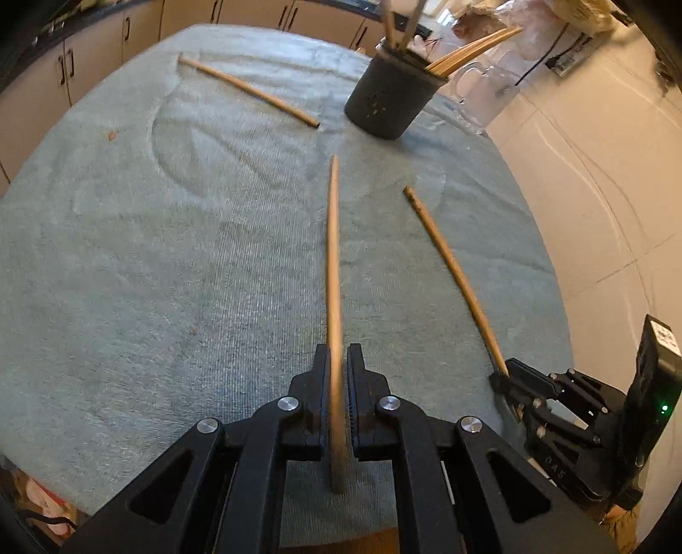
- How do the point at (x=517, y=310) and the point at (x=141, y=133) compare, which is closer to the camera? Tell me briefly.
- The closer one is the point at (x=141, y=133).
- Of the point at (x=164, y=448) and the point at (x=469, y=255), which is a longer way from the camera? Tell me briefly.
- The point at (x=469, y=255).
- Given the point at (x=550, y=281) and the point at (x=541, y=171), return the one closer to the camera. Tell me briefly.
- The point at (x=550, y=281).
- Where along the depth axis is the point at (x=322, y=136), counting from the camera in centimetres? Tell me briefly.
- I'd say 21.9 centimetres.
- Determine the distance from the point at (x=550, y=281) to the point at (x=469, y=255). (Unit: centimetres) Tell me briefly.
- My estimate is 20.8 centimetres.
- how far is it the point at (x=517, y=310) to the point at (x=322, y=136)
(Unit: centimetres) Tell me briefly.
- Just about 26.7 centimetres.
